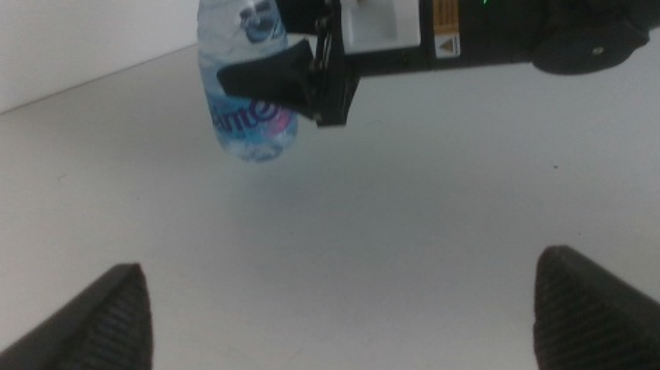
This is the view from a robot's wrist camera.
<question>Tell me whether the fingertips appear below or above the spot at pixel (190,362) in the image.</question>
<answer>above</answer>
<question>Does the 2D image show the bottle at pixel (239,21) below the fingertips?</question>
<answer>nope</answer>
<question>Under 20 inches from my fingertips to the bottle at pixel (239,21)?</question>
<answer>yep</answer>
